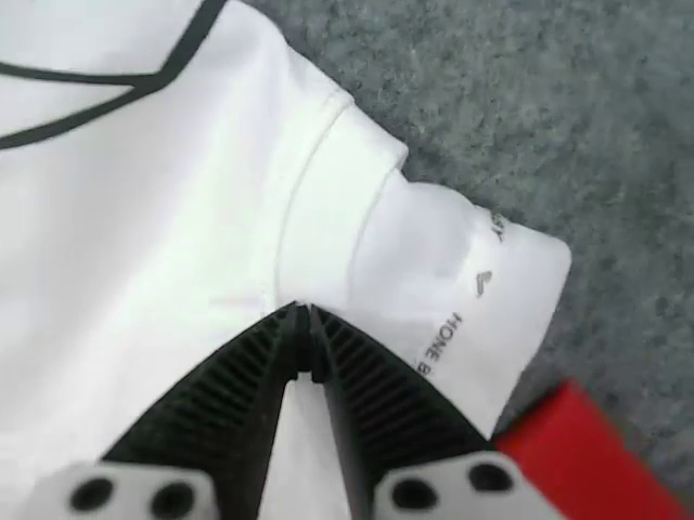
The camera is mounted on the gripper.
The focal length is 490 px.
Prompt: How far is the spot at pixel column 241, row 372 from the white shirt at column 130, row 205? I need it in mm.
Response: 53 mm

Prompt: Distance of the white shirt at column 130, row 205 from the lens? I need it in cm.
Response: 12.5 cm

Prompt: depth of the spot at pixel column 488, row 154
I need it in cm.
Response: 13.8 cm

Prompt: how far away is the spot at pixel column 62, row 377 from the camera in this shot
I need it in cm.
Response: 13.4 cm

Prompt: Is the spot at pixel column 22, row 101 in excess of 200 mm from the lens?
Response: No

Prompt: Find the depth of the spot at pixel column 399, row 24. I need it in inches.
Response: 5.0 in

